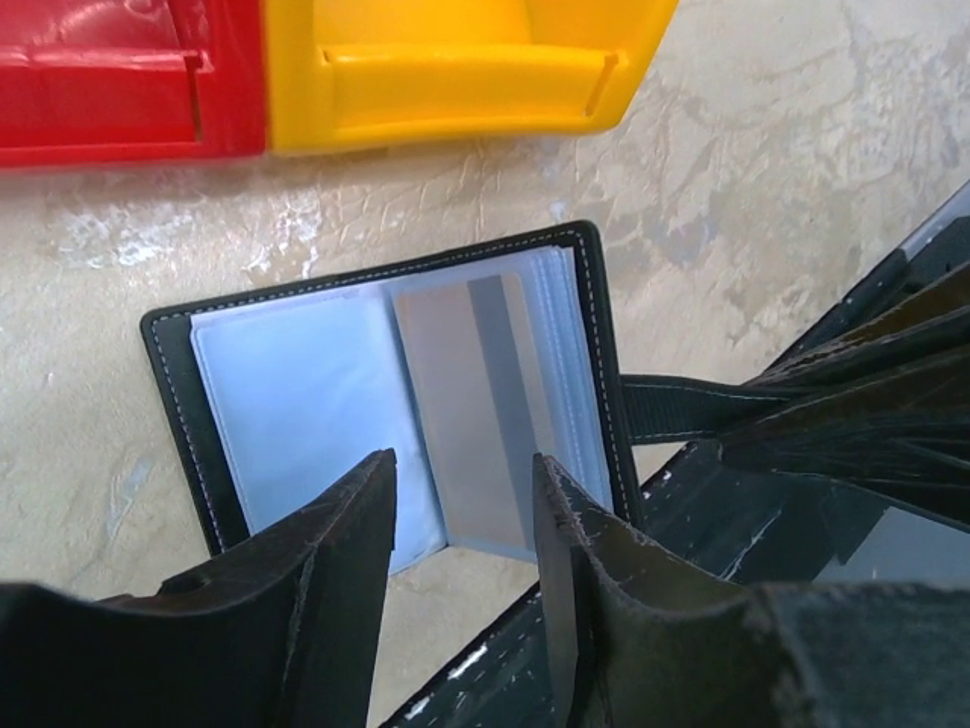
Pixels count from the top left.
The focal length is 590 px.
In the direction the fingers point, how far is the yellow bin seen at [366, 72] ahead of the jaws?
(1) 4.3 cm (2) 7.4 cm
(2)
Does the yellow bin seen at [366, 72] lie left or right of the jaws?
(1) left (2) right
(1)
